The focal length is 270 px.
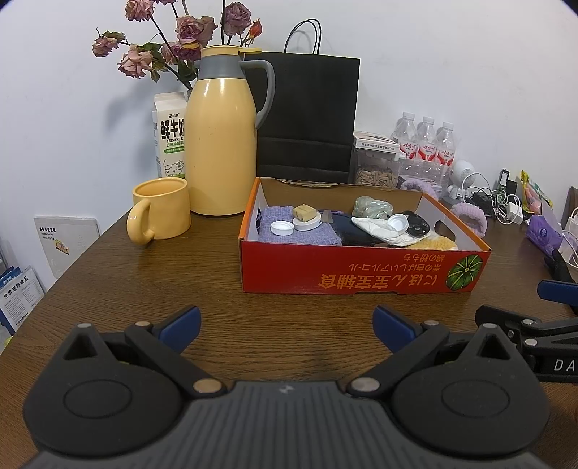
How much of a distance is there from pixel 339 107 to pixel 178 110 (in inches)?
13.28

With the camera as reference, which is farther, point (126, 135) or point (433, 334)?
point (126, 135)

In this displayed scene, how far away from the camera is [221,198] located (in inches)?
18.20

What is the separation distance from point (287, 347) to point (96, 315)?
0.722 ft

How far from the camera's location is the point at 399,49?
0.52m

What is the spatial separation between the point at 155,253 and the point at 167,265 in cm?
4.1

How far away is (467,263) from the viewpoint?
29.0cm

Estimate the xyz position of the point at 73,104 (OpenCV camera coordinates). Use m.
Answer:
(-0.692, -0.442, 0.581)

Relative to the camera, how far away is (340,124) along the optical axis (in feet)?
1.75

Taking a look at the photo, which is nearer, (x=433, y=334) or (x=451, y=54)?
(x=433, y=334)

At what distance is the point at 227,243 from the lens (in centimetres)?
40.1

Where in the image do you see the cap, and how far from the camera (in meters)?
(283, 227), 0.346 meters

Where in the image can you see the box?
[365, 267]

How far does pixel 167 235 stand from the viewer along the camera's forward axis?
398mm

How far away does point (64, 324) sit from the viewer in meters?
0.22

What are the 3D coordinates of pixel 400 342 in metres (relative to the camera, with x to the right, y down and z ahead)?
(0.050, 0.045, 0.106)

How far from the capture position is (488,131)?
0.60 metres

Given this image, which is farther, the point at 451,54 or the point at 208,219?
the point at 451,54

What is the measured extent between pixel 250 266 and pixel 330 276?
8.7cm
